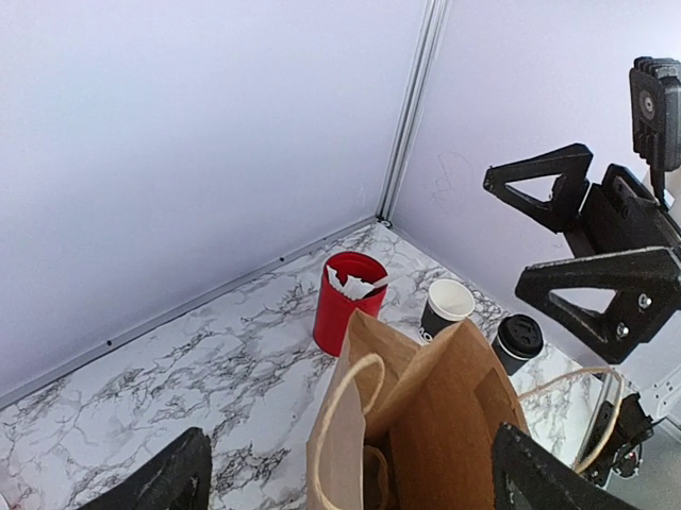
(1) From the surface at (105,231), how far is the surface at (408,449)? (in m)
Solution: 0.524 m
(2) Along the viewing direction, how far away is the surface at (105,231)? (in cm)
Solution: 45.6 cm
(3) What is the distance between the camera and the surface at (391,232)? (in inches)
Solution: 36.6 in
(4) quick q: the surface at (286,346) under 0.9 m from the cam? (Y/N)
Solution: Y
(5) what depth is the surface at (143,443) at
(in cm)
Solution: 42.5 cm
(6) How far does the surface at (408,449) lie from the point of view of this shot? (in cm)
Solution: 40.4 cm
